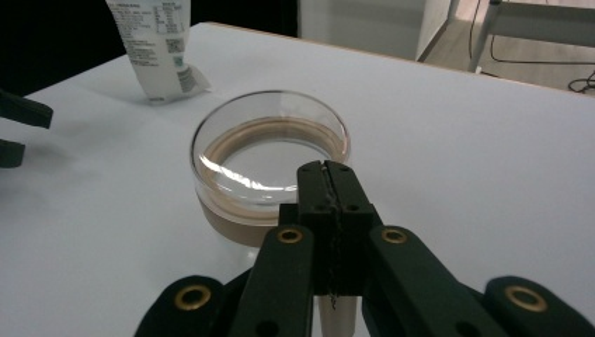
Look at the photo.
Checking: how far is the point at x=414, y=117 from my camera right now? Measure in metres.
Roughly 0.334 m
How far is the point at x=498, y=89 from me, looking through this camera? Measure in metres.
Roughly 0.363 m
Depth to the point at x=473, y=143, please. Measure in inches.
Roughly 11.6 in
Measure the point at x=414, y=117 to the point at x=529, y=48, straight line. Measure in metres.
Roughly 2.160 m
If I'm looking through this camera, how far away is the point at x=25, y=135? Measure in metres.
Roughly 0.353 m
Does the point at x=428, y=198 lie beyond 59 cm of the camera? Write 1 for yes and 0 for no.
0
